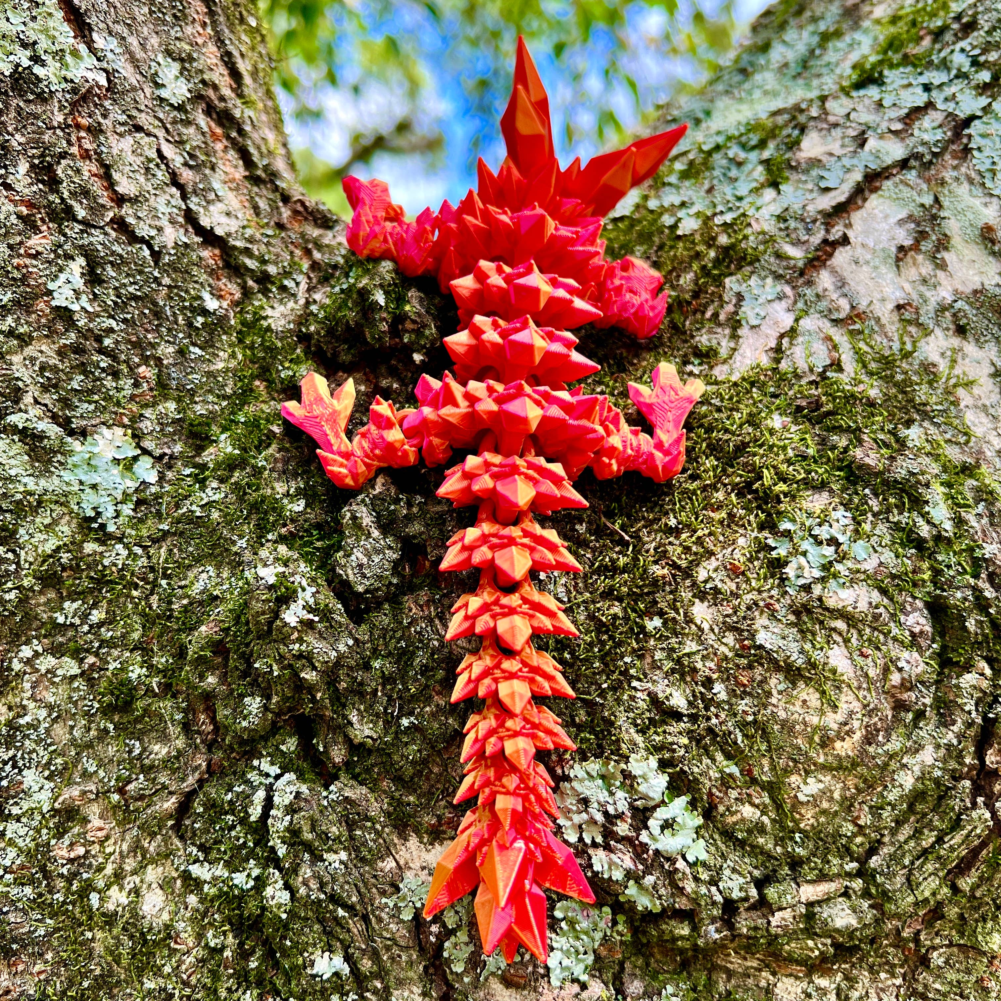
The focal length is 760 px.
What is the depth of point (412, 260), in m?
0.232
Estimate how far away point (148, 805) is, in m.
0.192
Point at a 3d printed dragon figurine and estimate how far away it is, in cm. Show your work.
Location: (513, 459)
Opposite edges: (506, 957), (520, 39)
Apparent span = sqrt((520 - 506)^2 + (957 - 39)^2) = 918 px
Actual span: about 25.0 cm
Distance = focal length * actual span / apparent span = 760 * 25.0 / 918 = 20.7 cm
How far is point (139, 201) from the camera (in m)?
0.216
